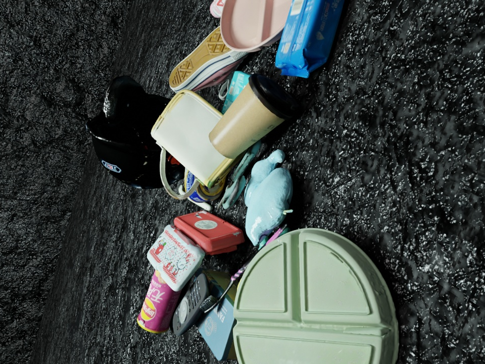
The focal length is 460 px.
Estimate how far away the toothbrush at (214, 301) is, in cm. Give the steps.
Edges: (201, 310), (286, 229)
Physical size across the view ≈ 17.1 cm
Size in the image = √((286 − 201)² + (310 − 229)²) = 117 px
Distance = focal length × physical size ÷ size in the image = 460 × 17.1 ÷ 117 = 67.2 cm
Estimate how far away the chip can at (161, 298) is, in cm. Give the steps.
Edges: (160, 274), (141, 328)
Physical size across the view ≈ 12.1 cm
Size in the image = √((160 − 141)² + (328 − 274)²) = 57 px
Distance = focal length × physical size ÷ size in the image = 460 × 12.1 ÷ 57 = 97.6 cm
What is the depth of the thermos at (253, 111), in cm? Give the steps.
Edges: (278, 84), (226, 157)
Physical size across the view ≈ 14.5 cm
Size in the image = √((278 − 226)² + (157 − 84)²) = 90 px
Distance = focal length × physical size ÷ size in the image = 460 × 14.5 ÷ 90 = 74.1 cm
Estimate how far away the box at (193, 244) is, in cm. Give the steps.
Edges: (165, 283), (239, 228)
Physical size across the view ≈ 16.5 cm
Size in the image = √((239 − 165)² + (283 − 228)²) = 92 px
Distance = focal length × physical size ÷ size in the image = 460 × 16.5 ÷ 92 = 82.5 cm
